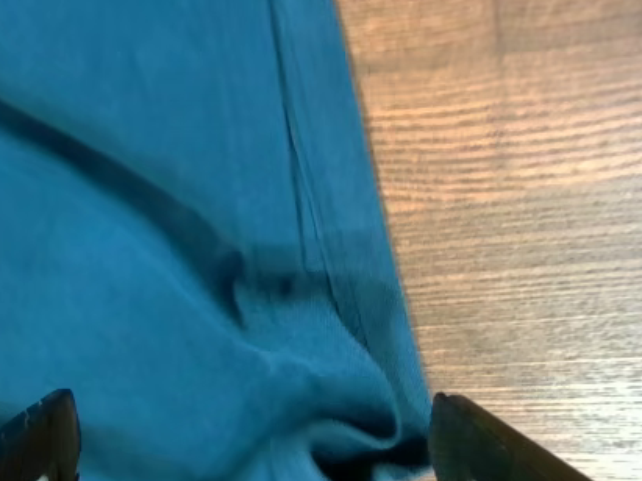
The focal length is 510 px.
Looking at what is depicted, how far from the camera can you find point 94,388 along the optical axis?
0.663 ft

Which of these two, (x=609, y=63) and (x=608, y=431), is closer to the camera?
(x=609, y=63)

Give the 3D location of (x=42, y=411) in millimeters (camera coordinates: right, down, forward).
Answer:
(-44, 27, 76)

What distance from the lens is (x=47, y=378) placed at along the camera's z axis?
20.3 centimetres

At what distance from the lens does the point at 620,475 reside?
7.71 inches

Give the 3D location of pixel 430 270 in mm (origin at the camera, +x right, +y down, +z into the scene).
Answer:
(38, 11, 185)

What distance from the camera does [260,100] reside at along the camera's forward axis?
17.7 centimetres

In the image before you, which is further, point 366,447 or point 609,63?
point 366,447

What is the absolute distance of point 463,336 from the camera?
7.45 inches

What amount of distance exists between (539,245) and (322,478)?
0.121 metres

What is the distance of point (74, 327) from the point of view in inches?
7.82

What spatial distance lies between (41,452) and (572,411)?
18.0cm

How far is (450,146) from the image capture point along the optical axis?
0.583ft

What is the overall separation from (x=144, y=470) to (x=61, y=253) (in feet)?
0.321

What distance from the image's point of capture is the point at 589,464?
0.196 m

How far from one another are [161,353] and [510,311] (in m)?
0.132

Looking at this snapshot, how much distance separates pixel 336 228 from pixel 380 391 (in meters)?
0.063

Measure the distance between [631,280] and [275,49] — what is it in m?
0.145

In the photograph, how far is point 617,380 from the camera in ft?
0.623

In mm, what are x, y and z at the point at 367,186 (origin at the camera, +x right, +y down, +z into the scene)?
(16, -19, 181)
